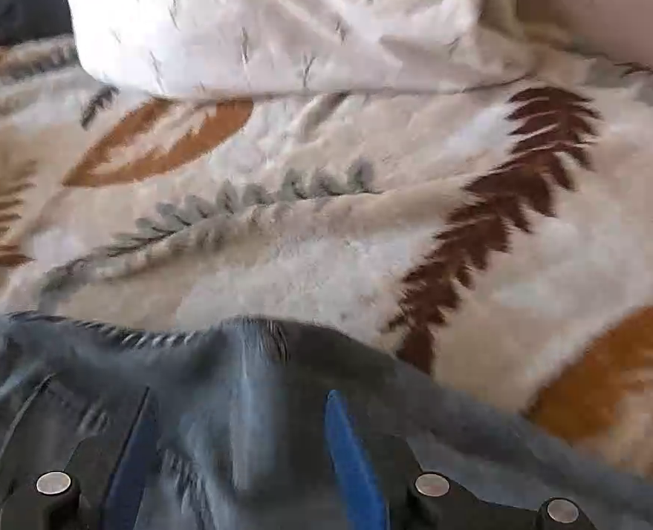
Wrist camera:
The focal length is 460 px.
Question: For this image, determine the depth of the point at (609, 348). Round it.
Answer: 0.17 metres.

Question: More than 0.1 metres between the camera and the point at (526, 522)?
Answer: No.

Question: how far is the point at (526, 522) from the point at (609, 348) in real life
Round it.
Answer: 0.13 metres.

